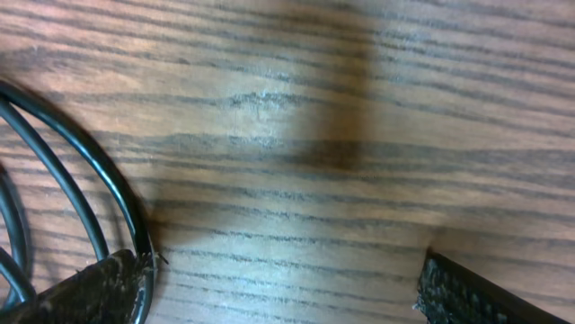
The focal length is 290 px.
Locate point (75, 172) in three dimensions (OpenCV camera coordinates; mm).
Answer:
(-73, 4, 101)

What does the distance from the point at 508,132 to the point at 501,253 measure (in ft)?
0.129

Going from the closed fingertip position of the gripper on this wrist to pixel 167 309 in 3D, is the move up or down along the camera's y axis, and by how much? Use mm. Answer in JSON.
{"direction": "down", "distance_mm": 24}

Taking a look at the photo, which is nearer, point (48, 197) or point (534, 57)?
point (534, 57)

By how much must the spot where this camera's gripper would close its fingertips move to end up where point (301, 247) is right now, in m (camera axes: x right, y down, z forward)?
(0.006, -0.005, 0.005)

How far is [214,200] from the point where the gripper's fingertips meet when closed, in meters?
0.032

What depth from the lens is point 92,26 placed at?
0.278 feet

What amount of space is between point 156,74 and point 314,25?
48 millimetres

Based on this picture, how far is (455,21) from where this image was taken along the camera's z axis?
7.4 cm

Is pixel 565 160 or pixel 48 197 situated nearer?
pixel 565 160

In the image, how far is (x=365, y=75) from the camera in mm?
80

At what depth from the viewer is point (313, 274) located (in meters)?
0.102

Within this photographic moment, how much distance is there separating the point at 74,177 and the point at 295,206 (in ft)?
0.257

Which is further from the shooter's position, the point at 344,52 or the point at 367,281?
the point at 367,281

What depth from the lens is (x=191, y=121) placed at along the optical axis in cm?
9.0

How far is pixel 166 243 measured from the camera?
0.346ft

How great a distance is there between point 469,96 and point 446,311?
0.200 ft

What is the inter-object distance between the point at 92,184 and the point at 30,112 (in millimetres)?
29

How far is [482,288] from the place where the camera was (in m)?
0.070

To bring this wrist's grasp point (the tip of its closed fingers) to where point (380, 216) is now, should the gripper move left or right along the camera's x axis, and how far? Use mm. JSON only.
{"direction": "right", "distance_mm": 31}

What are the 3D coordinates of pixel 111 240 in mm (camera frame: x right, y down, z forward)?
(-65, 30, 108)

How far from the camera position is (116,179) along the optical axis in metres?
0.098

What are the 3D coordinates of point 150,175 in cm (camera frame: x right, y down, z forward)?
(-4.5, 0.5, 9.8)

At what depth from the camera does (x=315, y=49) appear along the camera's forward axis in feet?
0.261

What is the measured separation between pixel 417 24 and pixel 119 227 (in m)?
0.116
